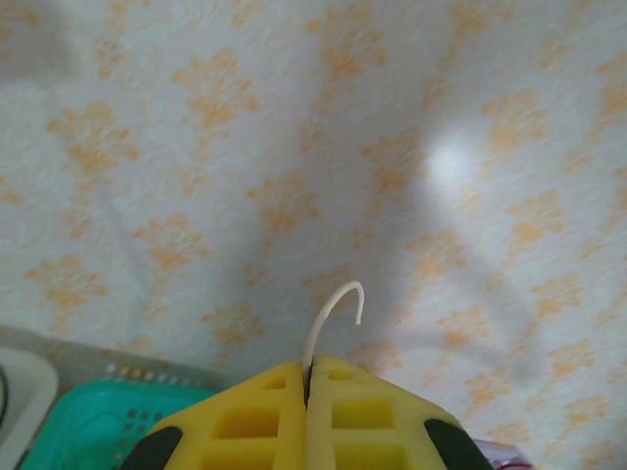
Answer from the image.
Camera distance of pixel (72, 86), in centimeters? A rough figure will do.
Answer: 25cm
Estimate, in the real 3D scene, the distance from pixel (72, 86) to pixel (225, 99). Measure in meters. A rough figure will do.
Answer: 0.10m
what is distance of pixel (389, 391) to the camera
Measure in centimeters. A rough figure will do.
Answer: 7cm
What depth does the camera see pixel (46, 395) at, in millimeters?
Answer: 281mm
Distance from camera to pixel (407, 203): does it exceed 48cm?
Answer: Nope
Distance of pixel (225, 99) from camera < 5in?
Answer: Nope
